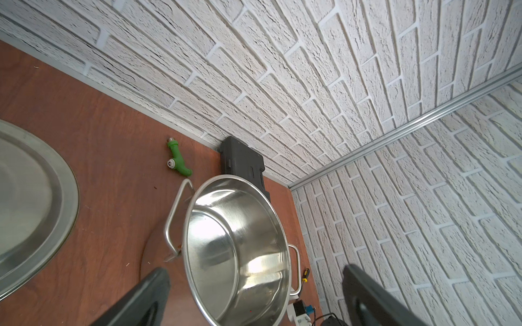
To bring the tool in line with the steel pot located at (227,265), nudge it left.
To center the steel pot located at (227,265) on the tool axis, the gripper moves 7.7 cm left and 33.4 cm down.
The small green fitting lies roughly 42.2 cm from the fingertips.
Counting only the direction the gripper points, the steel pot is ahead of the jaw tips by 25.1 cm.
